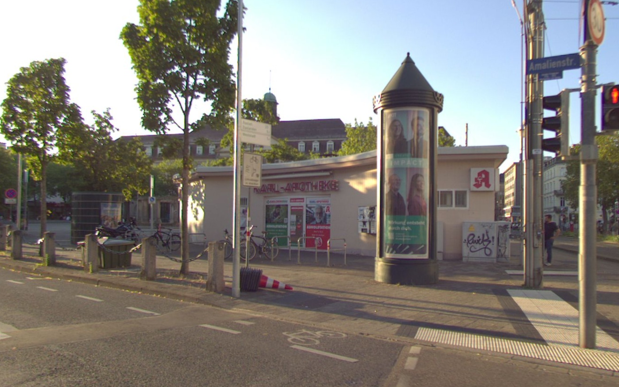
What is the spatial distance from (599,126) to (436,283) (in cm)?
564

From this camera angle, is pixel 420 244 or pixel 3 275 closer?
pixel 420 244

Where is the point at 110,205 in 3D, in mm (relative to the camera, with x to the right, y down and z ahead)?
(-10238, 605, 24710)

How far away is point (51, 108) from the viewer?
1769cm

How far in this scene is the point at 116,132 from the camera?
29.9 meters

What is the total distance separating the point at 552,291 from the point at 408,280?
294 centimetres

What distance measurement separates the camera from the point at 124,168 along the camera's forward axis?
106ft

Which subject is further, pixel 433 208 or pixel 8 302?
pixel 433 208

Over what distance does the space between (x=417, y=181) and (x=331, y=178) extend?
32.5ft

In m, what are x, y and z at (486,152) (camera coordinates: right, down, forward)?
(6.23, -1.38, 16.06)

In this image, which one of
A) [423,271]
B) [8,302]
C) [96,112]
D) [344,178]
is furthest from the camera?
[96,112]

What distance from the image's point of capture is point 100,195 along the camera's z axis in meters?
24.5

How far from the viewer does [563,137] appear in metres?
5.72

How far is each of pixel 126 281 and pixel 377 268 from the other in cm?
652

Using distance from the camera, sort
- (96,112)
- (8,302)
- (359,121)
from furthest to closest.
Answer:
(359,121), (96,112), (8,302)

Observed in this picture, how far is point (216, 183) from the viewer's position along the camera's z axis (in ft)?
80.5

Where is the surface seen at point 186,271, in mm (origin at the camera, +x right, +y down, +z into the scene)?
(-3083, 1923, 11967)

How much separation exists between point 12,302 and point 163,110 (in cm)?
513

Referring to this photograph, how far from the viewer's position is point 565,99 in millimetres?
5701

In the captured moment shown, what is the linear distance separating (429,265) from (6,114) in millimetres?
15523

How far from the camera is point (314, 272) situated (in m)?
12.5

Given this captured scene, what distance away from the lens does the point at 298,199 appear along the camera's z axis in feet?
71.6

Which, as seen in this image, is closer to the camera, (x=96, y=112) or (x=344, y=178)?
(x=344, y=178)
